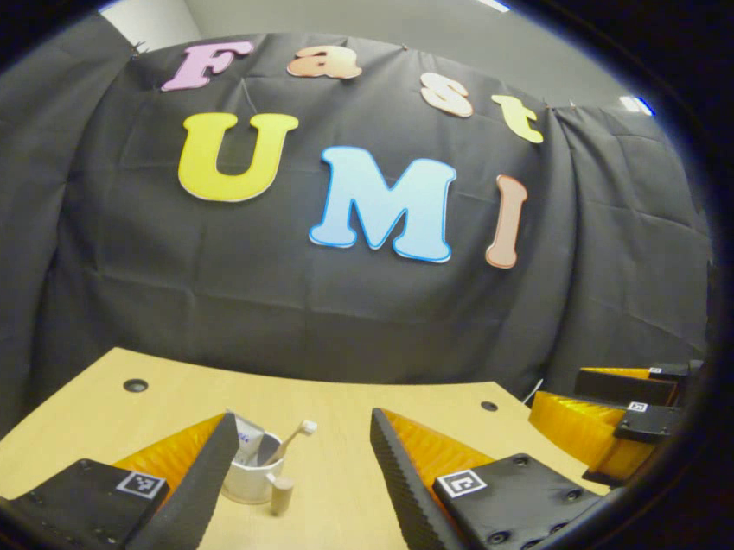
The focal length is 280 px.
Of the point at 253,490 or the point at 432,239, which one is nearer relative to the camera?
the point at 253,490

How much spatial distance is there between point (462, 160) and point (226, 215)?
0.794m

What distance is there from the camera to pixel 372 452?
43.4 centimetres

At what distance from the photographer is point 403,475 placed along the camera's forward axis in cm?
7.7

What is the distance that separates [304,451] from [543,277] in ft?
3.593

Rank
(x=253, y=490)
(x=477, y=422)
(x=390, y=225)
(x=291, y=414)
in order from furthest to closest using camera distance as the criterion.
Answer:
(x=390, y=225) → (x=477, y=422) → (x=291, y=414) → (x=253, y=490)

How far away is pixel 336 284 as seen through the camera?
79.3cm

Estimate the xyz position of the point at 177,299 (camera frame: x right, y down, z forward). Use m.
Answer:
(-0.535, 0.071, 0.652)

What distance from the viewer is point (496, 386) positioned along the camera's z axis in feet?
2.806

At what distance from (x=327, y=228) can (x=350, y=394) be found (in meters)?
0.521

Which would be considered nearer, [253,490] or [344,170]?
[253,490]

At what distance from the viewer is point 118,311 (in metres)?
0.585

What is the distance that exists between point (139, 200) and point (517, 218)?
4.164ft

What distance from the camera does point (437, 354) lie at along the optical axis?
0.886 meters

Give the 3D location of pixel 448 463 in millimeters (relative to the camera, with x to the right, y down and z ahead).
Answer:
(38, 81, 82)

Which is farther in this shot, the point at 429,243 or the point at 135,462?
the point at 429,243

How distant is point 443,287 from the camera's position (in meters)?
0.876

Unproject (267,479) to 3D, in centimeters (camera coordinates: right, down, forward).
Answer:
(-10.6, 28.9, 23.7)

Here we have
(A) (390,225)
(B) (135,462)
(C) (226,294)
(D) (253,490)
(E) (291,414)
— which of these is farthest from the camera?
(A) (390,225)

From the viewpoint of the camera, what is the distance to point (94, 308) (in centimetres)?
55.2

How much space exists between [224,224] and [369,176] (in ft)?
1.504

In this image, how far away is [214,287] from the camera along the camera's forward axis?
2.260 ft

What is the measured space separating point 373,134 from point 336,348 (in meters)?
0.779
